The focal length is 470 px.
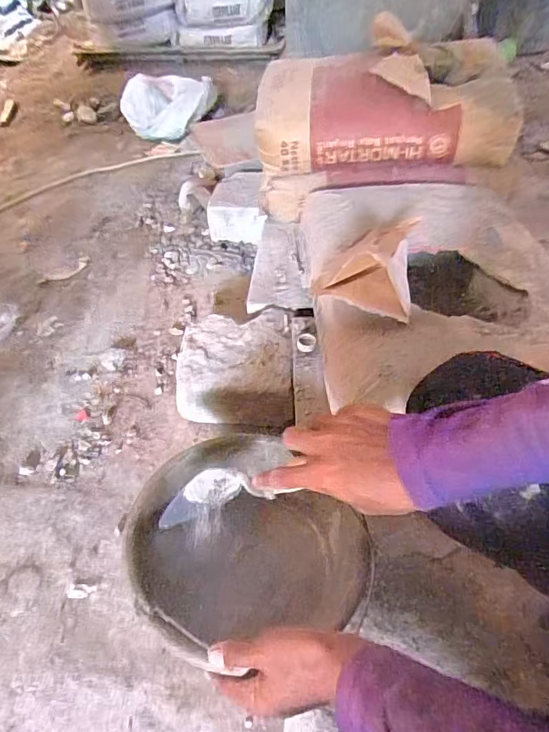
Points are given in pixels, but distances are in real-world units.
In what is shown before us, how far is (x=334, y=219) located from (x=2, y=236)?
3.038ft

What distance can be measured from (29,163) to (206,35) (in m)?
0.906

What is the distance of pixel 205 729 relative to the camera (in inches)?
19.66

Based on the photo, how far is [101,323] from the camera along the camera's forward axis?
0.979m

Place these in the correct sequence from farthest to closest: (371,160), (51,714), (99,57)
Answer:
1. (99,57)
2. (371,160)
3. (51,714)

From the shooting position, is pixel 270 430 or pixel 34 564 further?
pixel 270 430

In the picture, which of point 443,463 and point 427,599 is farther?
point 427,599

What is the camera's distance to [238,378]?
0.738 metres

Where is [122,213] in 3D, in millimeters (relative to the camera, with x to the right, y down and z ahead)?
(-417, -410, 1286)

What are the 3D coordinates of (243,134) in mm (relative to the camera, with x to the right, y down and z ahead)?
(-85, -607, 1279)

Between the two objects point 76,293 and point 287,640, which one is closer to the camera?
point 287,640

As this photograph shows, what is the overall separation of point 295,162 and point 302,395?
510mm

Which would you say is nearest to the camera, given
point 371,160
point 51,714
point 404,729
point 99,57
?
point 404,729

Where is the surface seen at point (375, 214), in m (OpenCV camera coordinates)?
(0.162, -0.241, 0.783)

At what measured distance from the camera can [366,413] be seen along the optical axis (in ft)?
1.315

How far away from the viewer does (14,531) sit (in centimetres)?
65.7

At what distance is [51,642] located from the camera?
0.554m

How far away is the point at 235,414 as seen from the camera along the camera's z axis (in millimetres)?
773

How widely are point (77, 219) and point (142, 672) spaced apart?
112.7cm

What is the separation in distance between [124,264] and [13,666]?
85.5 cm

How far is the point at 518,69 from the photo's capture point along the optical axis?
73.98 inches

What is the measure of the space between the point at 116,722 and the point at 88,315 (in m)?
0.754

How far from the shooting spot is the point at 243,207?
111.5 centimetres
